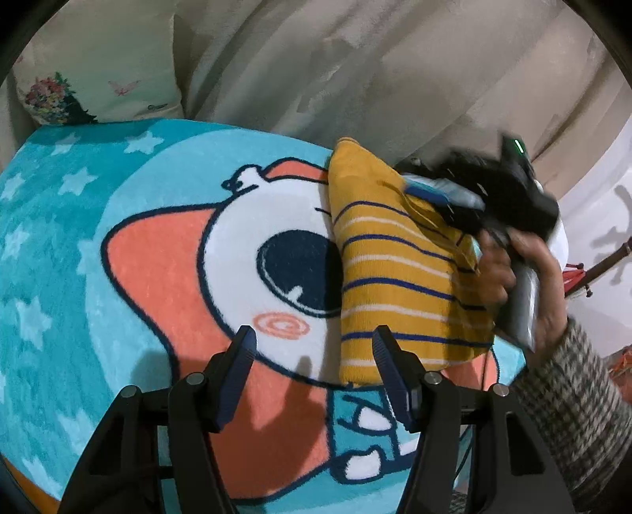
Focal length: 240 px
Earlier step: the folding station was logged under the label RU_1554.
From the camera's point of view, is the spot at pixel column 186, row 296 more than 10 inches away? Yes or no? no
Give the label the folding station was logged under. RU_1554
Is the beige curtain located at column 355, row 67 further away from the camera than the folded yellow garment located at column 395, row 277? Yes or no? yes
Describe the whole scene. A folded yellow striped cloth item lies on a teal surface printed with stars and a big-eyed cartoon character. On the right, a hand coming out of a checked sleeve holds a dark device over the cloth, while two black gripper jaws reach in from the bottom. A pale pillow and a beige curtain are in the background.
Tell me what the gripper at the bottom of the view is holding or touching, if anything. The gripper's jaws are open and it doesn't appear to be holding anything.
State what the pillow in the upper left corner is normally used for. It is normally used to support or cushion someone's head or back while resting.
